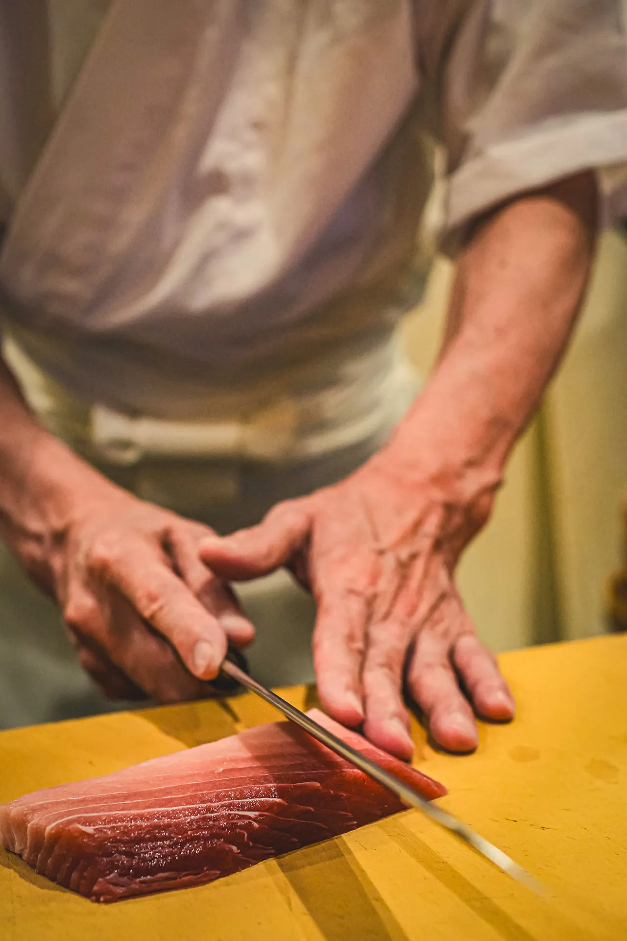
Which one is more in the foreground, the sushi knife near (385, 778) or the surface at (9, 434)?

sushi knife near (385, 778)

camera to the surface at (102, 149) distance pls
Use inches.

40

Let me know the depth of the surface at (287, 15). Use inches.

39

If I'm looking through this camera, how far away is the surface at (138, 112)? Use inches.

40

